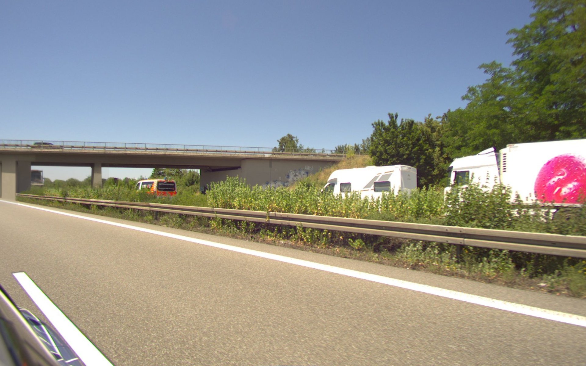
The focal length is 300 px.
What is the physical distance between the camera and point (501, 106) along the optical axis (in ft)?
78.0

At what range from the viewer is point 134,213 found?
15.3 meters

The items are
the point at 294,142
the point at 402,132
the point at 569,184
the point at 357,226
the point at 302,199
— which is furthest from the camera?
the point at 294,142

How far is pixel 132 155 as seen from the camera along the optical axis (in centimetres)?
4007

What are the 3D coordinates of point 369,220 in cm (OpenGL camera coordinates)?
(192, -88, -721)

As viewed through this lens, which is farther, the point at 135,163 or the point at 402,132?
the point at 135,163

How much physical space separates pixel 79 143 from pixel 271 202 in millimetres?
41563

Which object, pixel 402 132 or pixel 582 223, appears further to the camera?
pixel 402 132

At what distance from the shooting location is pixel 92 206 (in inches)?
705

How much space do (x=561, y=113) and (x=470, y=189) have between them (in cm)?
2350

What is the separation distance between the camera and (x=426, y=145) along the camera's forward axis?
3927 cm

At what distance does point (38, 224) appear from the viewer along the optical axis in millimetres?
12242

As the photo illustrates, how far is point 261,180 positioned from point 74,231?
3311cm

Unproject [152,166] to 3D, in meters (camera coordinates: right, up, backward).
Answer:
(-21.46, 2.45, -47.90)

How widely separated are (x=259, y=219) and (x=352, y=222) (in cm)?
303

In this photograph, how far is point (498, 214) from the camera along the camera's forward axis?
5.52m

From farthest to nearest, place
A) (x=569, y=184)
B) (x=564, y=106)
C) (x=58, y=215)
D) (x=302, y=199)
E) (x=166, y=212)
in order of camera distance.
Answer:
(x=564, y=106)
(x=58, y=215)
(x=569, y=184)
(x=166, y=212)
(x=302, y=199)

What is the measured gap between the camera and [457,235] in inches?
209

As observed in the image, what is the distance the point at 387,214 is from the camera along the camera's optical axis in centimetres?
729

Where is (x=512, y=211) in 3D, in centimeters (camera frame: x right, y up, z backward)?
(402, -52, -547)

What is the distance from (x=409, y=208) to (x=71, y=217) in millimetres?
15893

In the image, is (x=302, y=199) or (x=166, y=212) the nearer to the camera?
(x=302, y=199)

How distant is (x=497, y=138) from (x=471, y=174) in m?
21.6
